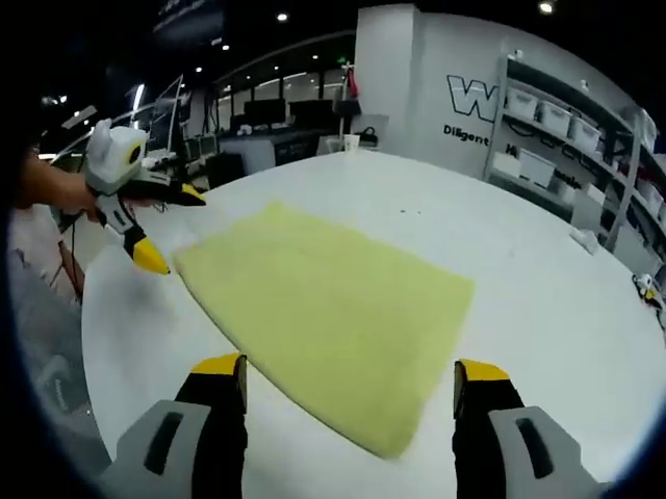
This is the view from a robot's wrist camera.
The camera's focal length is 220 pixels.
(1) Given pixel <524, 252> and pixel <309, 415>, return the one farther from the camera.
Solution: Pixel <524, 252>
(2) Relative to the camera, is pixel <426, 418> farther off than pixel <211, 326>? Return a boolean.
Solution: False
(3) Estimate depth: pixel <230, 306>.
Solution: Around 21.2 cm
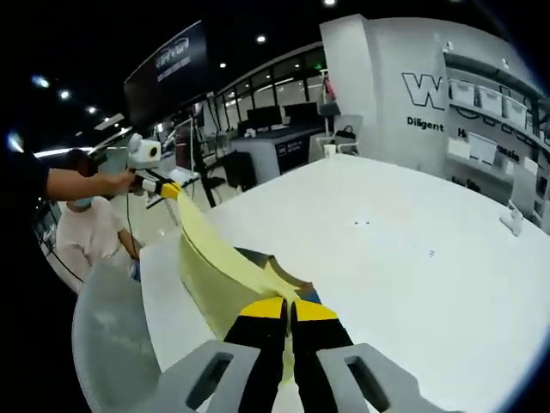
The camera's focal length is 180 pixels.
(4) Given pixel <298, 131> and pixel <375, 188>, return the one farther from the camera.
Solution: Pixel <298, 131>
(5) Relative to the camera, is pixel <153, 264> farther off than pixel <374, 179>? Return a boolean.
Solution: False
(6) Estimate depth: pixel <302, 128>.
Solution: Around 248.3 cm
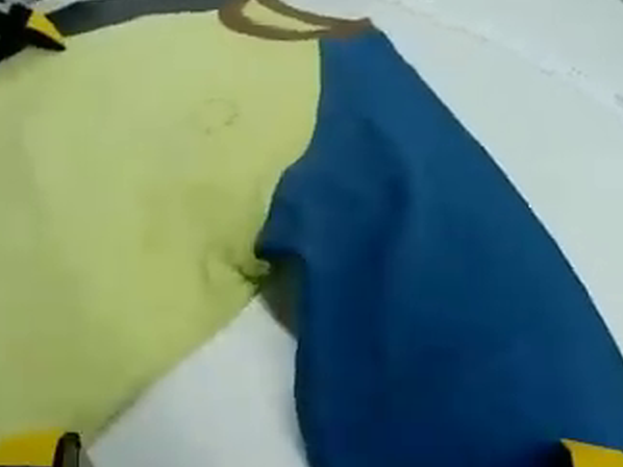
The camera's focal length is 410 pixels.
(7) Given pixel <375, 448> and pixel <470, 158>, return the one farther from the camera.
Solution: Pixel <470, 158>
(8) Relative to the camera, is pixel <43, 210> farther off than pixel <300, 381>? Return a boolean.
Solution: True
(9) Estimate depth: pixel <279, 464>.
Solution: Around 10.5 cm
